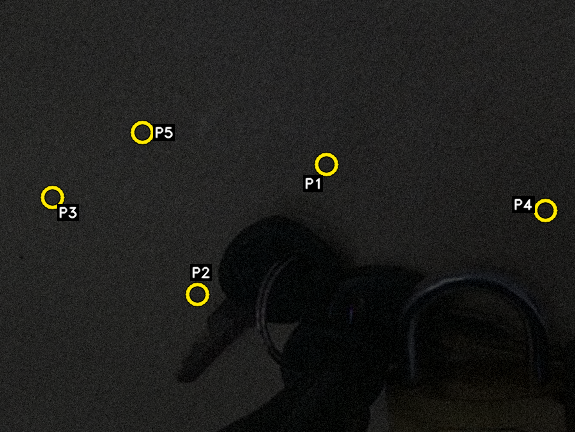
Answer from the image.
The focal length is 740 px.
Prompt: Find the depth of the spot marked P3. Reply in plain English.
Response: Estimated at 17.2 cm.

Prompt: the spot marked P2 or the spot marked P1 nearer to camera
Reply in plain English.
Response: The nearer one is the spot marked P1.

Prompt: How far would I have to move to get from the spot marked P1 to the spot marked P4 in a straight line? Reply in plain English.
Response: approx 4.4 cm

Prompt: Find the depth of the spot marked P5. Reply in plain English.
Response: 15.8 cm, roughly.

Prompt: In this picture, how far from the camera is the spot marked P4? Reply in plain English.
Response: I'd estimate 13.7 cm.

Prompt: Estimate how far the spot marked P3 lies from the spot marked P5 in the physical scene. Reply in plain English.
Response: Roughly 2.7 cm.

